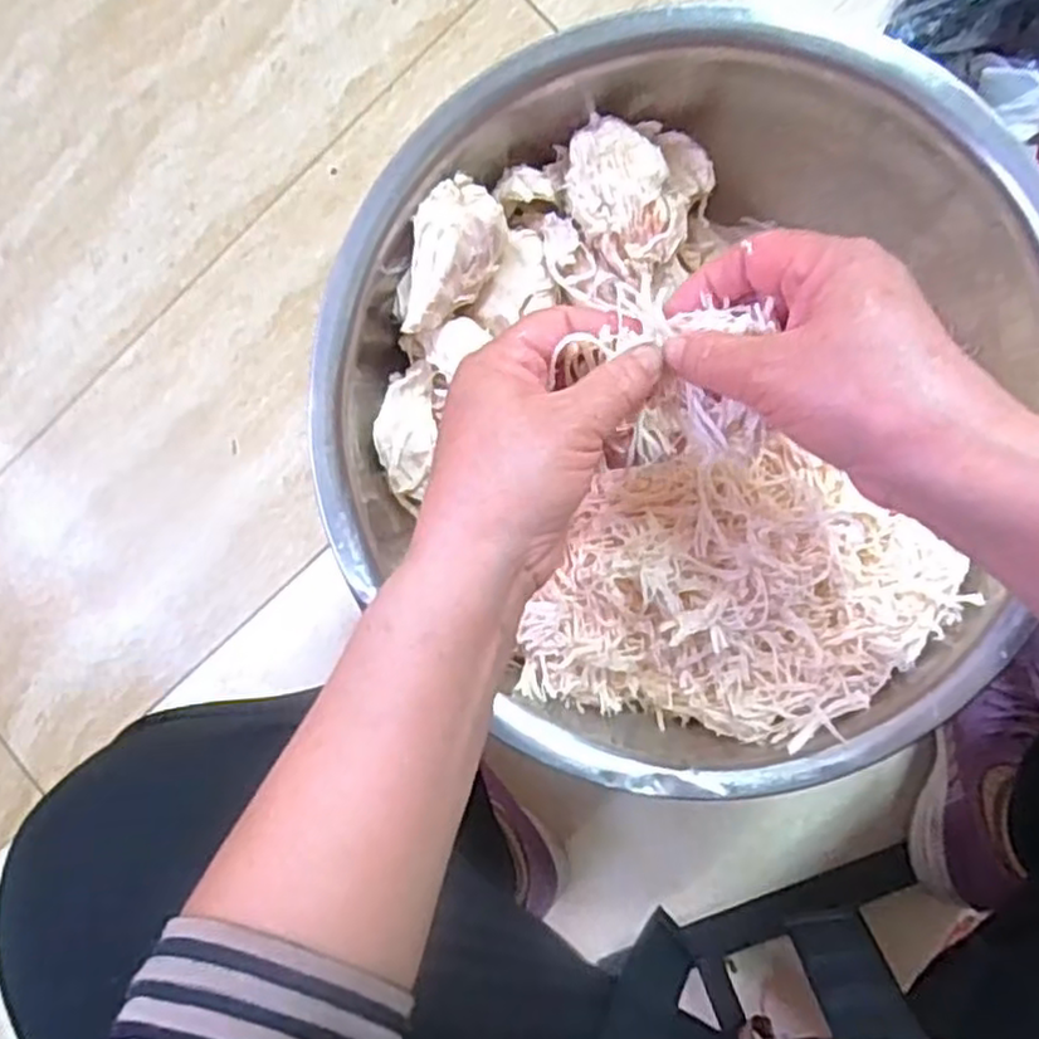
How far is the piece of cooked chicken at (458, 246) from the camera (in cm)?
39.2
